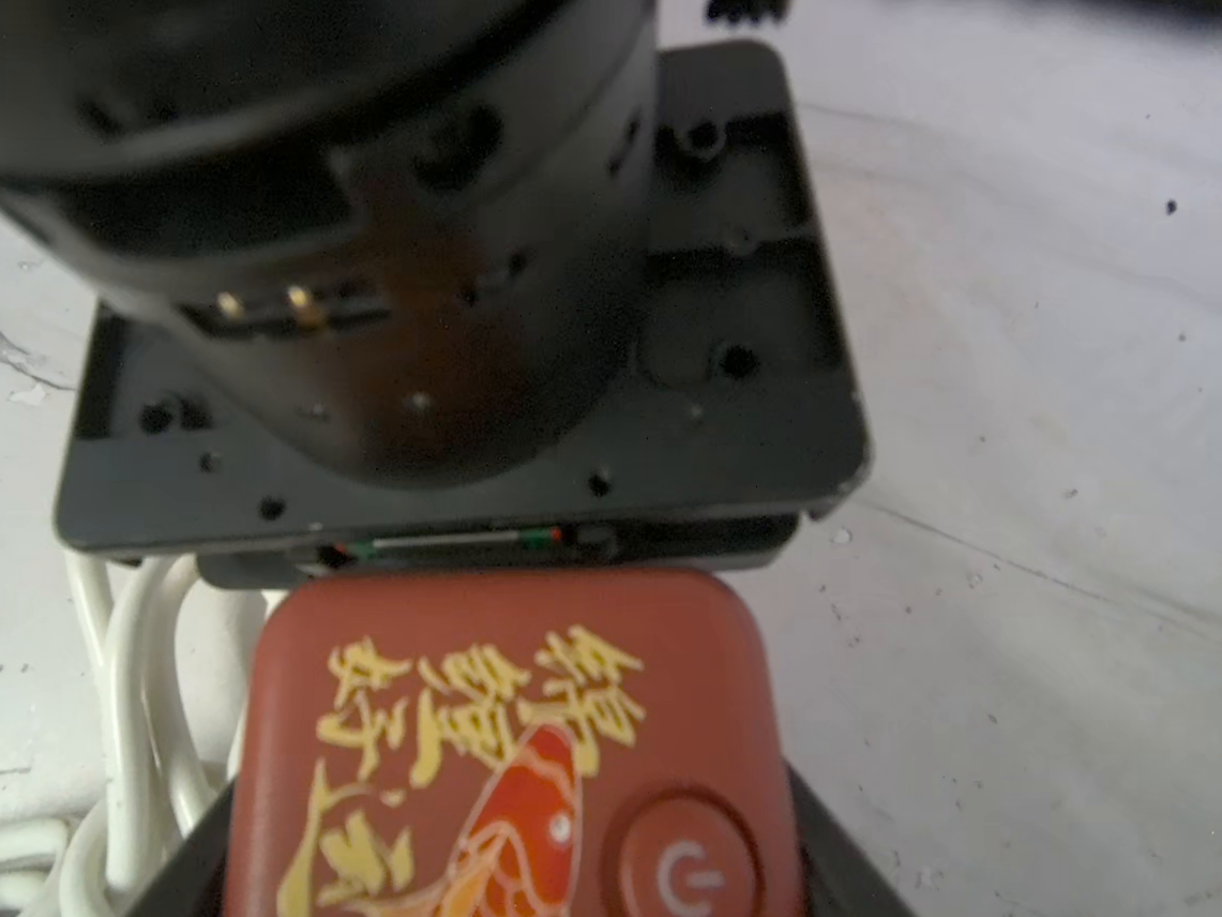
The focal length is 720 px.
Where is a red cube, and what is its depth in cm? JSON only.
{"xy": [493, 806], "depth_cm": 6.9}
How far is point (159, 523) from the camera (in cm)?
9.2
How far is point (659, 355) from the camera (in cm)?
8.9
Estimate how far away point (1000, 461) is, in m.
0.20
